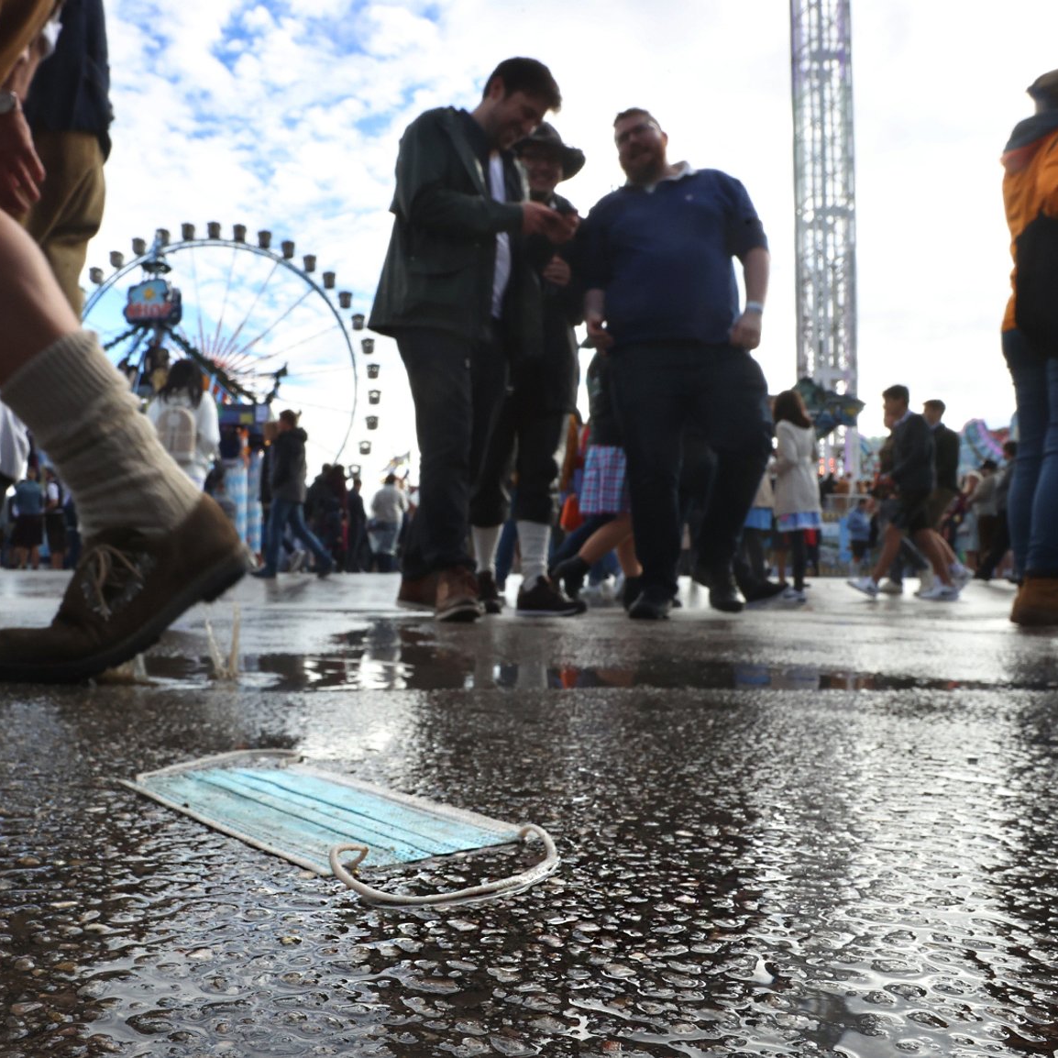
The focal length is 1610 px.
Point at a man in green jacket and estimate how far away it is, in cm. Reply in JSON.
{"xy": [463, 307], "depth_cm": 496.4}
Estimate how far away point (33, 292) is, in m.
2.592
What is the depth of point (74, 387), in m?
2.586
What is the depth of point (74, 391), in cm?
258.6
